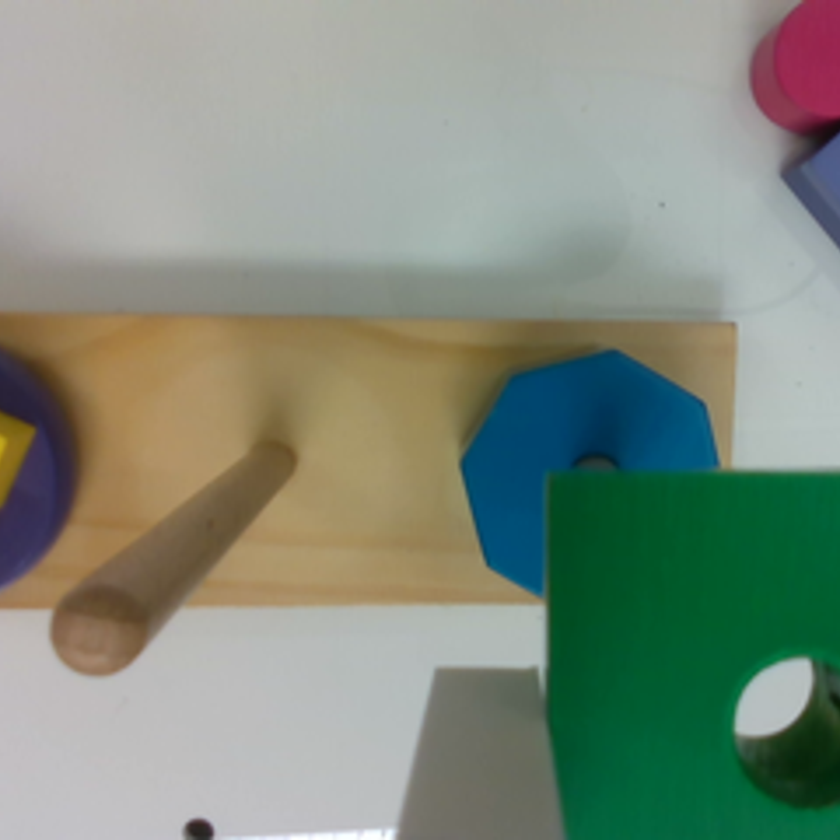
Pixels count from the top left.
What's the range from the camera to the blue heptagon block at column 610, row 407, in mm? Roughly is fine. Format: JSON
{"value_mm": 288}

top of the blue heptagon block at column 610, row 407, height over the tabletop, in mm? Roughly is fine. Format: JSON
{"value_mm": 46}

